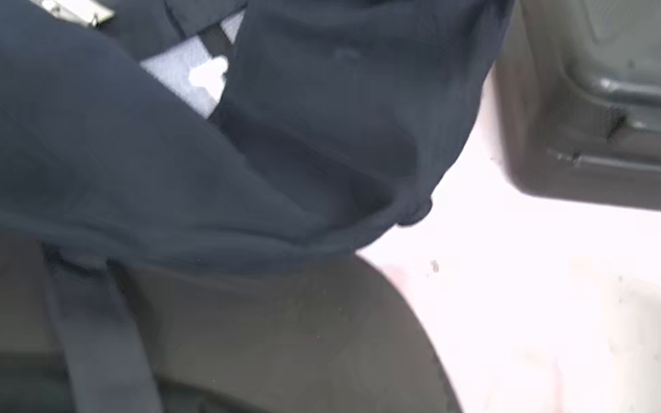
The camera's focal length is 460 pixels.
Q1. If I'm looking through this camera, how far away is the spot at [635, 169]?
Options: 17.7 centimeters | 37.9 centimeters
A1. 17.7 centimeters

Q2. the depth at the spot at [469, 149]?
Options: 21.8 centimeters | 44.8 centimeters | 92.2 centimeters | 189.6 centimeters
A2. 21.8 centimeters

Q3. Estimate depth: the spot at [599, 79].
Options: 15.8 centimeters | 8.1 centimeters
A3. 15.8 centimeters

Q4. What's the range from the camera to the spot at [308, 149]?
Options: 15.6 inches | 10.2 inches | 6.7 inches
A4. 6.7 inches

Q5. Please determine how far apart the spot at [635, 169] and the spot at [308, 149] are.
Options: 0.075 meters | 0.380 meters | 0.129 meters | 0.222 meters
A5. 0.129 meters

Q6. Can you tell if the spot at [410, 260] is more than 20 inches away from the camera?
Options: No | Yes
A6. No

